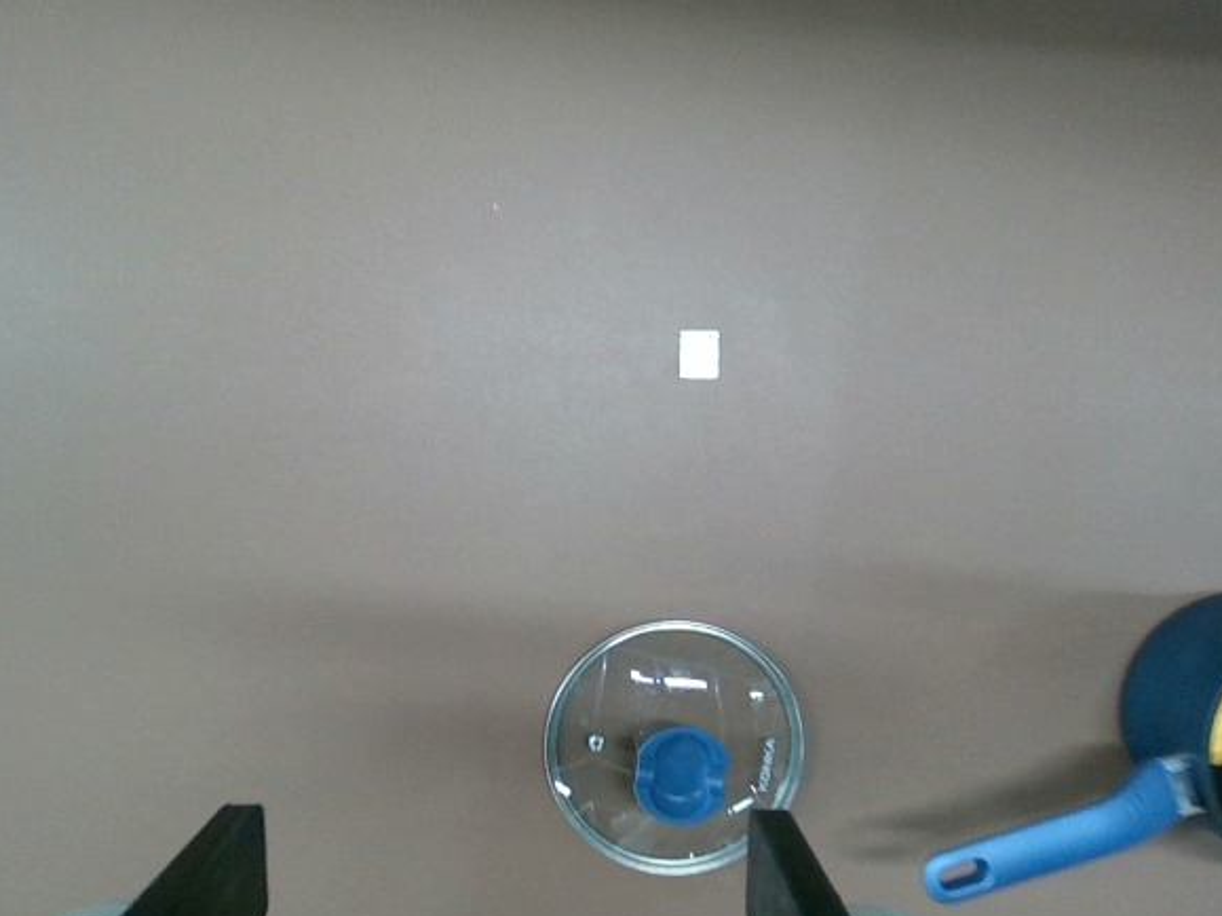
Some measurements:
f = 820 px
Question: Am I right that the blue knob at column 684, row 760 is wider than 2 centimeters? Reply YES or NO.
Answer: YES

